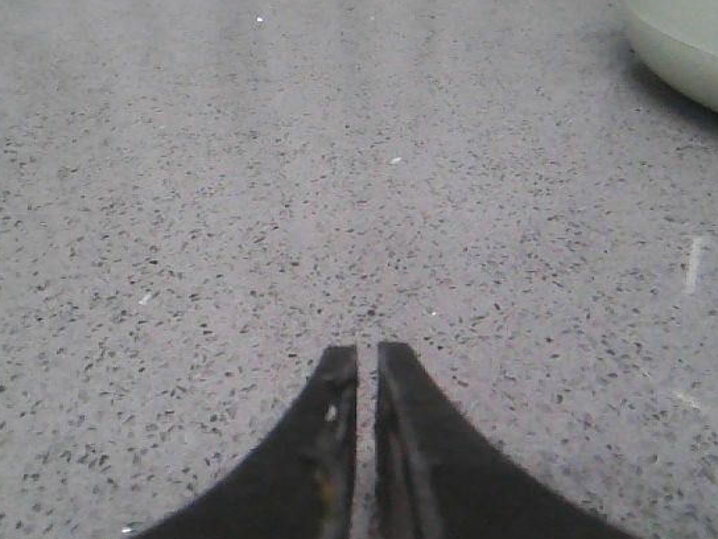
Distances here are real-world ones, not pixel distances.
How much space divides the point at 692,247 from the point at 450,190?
0.289 ft

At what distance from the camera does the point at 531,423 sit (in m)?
0.17

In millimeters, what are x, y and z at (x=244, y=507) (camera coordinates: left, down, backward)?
(11, 23, -65)

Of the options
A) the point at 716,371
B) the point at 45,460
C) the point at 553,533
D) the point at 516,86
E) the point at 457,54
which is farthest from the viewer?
the point at 457,54

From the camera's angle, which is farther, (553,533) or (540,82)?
(540,82)

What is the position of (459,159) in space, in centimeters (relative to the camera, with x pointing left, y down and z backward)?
(-4.4, -4.7, -27.8)

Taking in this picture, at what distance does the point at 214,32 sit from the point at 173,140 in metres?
0.15

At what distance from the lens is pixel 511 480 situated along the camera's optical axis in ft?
0.23

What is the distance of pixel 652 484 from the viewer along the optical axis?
15.5 cm

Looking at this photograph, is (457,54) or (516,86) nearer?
(516,86)

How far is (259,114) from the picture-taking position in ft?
1.03

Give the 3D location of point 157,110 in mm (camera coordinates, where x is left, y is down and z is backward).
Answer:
(98, -78, -316)

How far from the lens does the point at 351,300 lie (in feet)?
0.68

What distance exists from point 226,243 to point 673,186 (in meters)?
0.18

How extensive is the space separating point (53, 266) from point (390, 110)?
0.561ft

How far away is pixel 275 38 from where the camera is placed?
15.72 inches

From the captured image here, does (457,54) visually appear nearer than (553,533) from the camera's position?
No

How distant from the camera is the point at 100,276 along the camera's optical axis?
0.21m

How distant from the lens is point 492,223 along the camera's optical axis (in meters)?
0.24

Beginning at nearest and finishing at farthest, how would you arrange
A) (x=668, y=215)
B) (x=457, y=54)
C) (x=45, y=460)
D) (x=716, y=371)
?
(x=45, y=460)
(x=716, y=371)
(x=668, y=215)
(x=457, y=54)

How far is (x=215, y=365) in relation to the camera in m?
0.18

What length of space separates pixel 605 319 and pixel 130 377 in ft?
0.46
